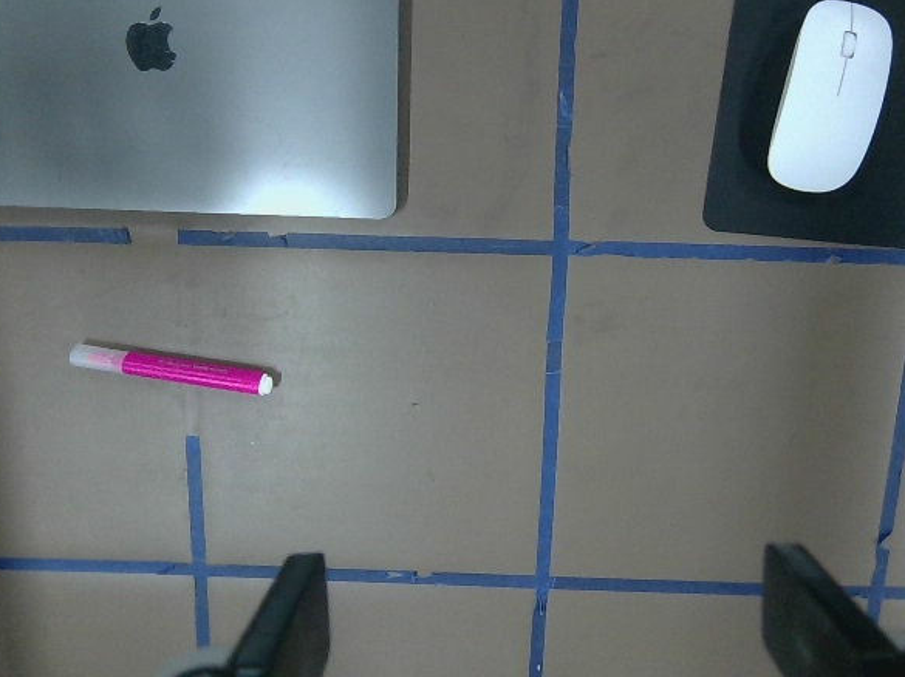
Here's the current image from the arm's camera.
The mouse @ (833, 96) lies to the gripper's right.
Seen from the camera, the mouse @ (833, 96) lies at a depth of 42.4 cm.
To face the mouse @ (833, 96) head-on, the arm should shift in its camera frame up.
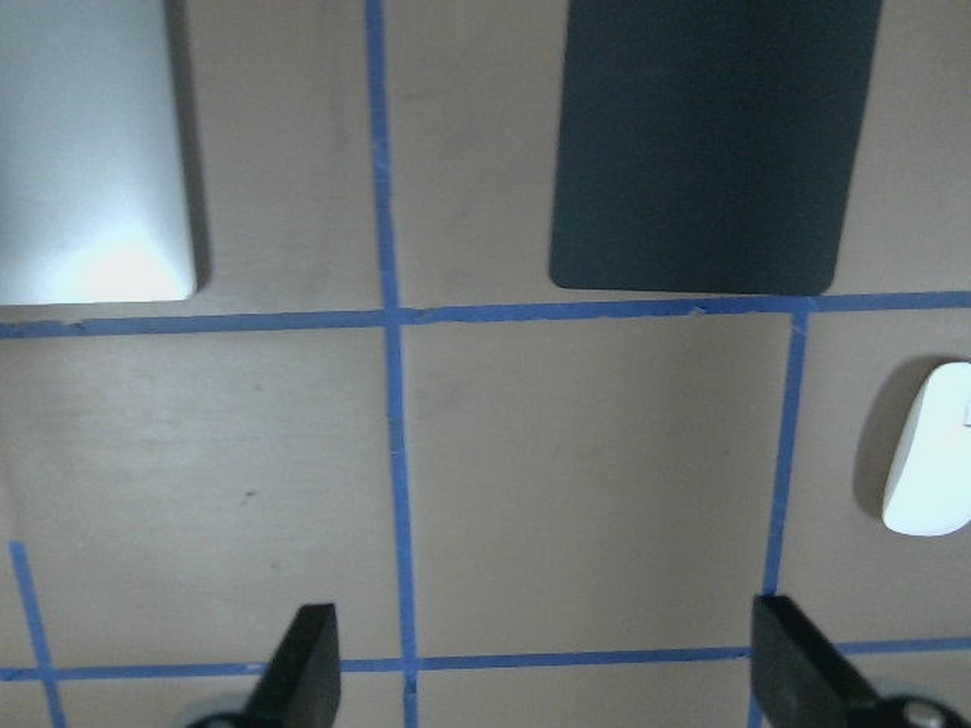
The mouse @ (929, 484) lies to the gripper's right.
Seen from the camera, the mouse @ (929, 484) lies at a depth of 43.0 cm.
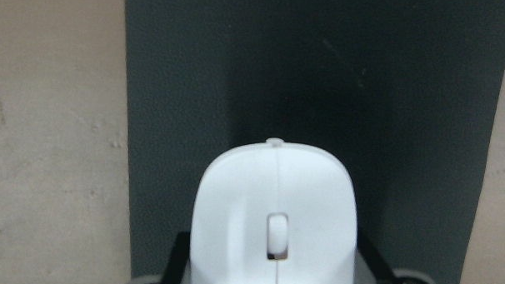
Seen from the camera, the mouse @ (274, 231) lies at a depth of 13.3 cm.
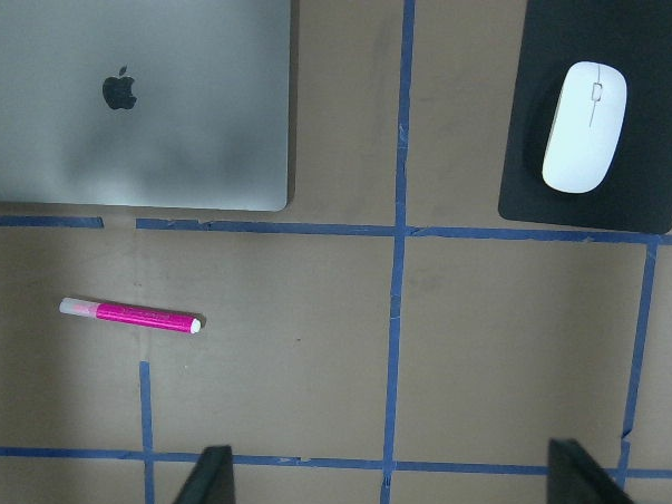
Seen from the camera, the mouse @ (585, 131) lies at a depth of 44.6 cm.
